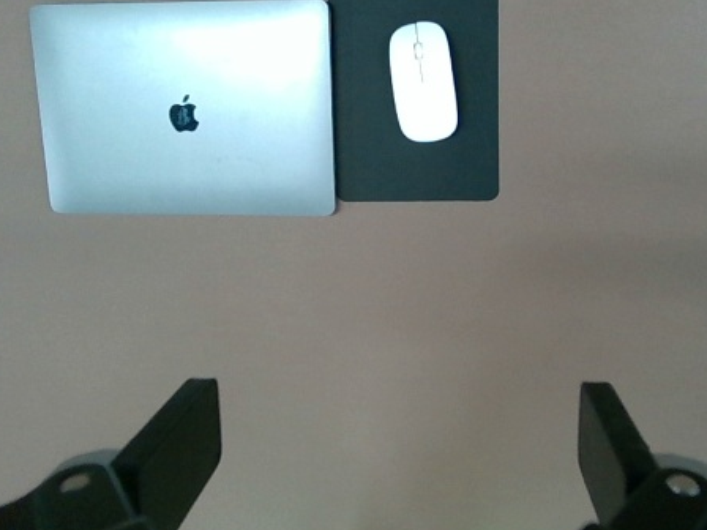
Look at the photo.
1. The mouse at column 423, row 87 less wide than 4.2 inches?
yep
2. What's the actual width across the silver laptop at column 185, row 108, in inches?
I'd put it at 8.3 inches.
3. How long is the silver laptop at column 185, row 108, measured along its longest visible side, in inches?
Estimated 12.0 inches.
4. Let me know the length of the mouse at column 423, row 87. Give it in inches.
Roughly 4.4 inches at its longest.
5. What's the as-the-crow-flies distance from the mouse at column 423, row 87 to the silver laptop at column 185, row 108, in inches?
About 9.5 inches.
